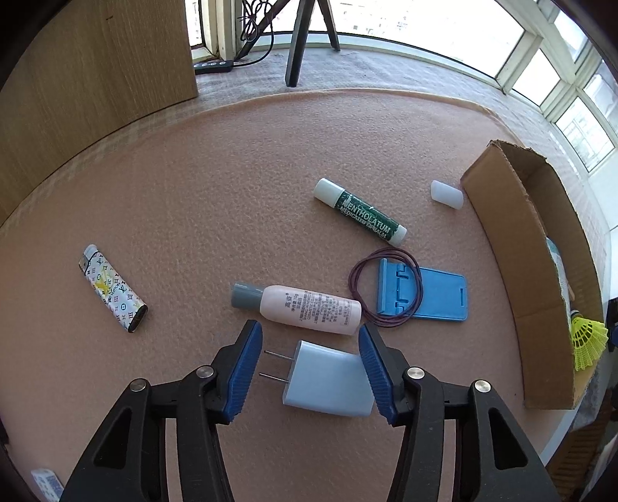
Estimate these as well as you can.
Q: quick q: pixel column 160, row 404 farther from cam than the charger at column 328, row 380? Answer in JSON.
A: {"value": false}
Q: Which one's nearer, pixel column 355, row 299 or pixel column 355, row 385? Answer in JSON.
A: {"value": "pixel column 355, row 385"}
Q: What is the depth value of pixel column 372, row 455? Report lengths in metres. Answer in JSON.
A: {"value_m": 0.118}
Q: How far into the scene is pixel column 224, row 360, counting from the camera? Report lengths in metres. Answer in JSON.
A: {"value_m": 0.085}
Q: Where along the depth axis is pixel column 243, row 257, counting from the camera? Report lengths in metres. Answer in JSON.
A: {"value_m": 0.157}
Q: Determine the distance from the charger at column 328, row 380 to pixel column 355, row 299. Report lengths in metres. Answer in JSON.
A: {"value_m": 0.060}
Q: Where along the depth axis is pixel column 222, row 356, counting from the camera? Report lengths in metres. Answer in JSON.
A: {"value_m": 0.088}
